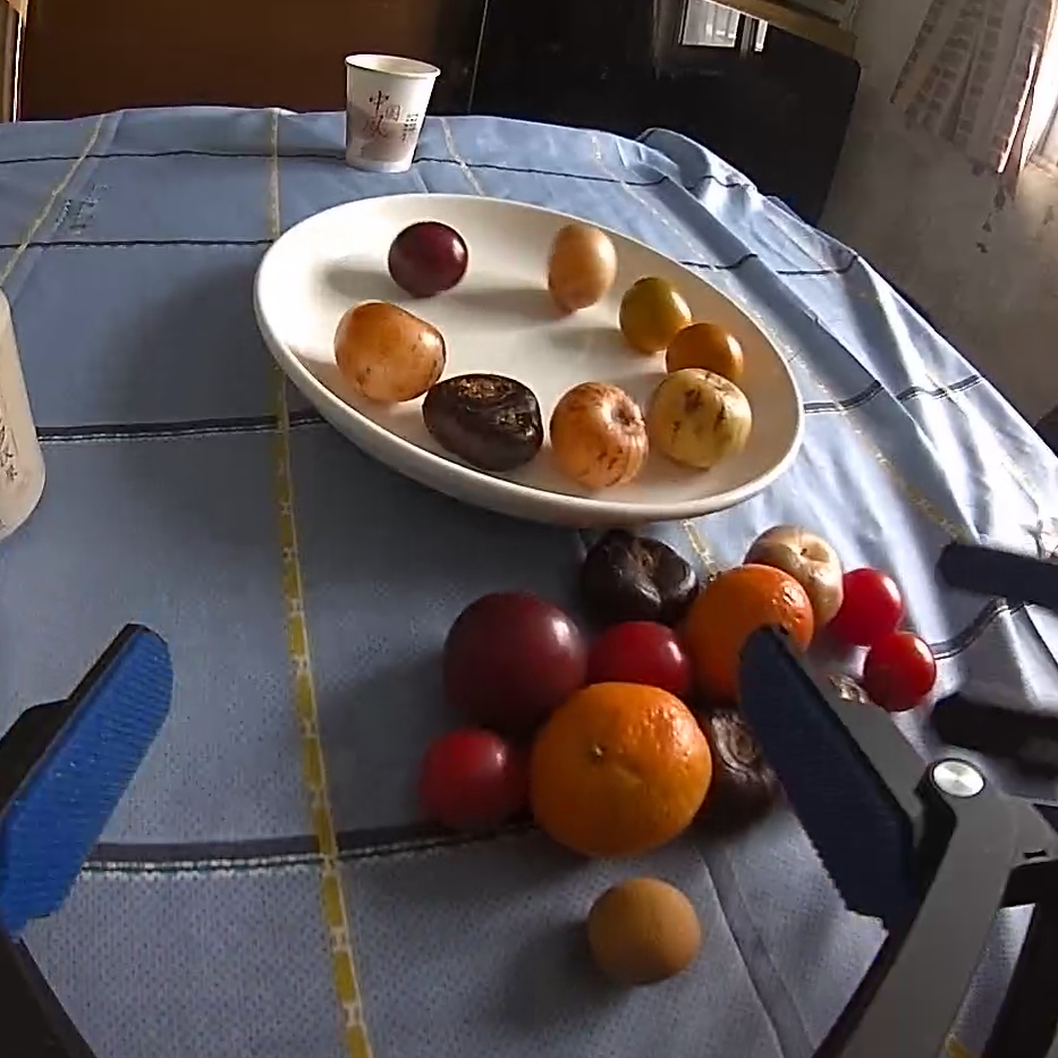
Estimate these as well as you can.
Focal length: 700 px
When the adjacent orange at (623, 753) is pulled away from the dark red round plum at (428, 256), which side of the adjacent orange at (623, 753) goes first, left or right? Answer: Right
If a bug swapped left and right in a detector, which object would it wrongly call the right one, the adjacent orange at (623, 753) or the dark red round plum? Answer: The dark red round plum
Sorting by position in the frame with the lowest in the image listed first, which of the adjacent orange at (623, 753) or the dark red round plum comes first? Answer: The adjacent orange
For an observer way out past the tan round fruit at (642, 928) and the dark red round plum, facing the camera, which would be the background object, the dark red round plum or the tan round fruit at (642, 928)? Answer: The tan round fruit
